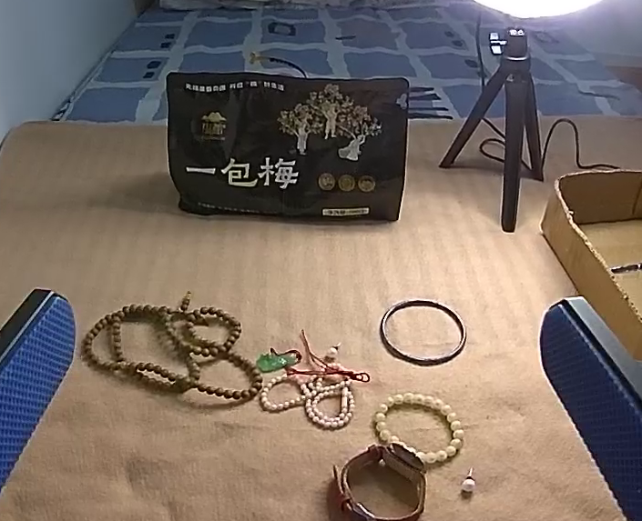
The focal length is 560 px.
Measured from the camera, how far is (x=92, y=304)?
47.1cm

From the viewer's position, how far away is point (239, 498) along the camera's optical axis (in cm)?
34.9

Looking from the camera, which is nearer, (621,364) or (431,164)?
(621,364)

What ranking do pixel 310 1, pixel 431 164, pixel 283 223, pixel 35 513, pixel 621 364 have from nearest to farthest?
pixel 621 364 < pixel 35 513 < pixel 283 223 < pixel 431 164 < pixel 310 1

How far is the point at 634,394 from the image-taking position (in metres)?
0.081

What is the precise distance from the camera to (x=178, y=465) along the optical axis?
1.195 feet

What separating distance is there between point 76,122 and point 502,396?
68.6 cm

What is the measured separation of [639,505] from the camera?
2.89 inches

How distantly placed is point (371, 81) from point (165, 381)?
1.056ft

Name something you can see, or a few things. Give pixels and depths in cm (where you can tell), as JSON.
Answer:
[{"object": "brown-strapped watch", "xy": [381, 487], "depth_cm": 35.6}, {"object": "black bangle", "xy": [422, 332]}, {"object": "brown bead necklace", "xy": [164, 352]}, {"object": "small pearl stud", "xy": [469, 485], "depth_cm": 35.4}, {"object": "black printed bag", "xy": [287, 147], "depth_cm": 54.3}, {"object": "cream bead bracelet", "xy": [415, 428]}]

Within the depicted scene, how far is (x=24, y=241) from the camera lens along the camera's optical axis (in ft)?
1.720

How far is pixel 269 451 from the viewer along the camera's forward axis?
37.7cm

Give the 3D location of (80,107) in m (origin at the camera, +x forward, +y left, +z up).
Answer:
(0.800, 0.379, 0.228)

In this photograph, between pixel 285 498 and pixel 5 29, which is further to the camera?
pixel 5 29

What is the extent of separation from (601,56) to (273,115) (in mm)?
1810

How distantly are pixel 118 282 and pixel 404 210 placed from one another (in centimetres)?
30.3

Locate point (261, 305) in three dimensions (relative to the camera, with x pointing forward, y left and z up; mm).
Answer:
(486, 51, -39)

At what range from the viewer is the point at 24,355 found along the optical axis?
0.092 m
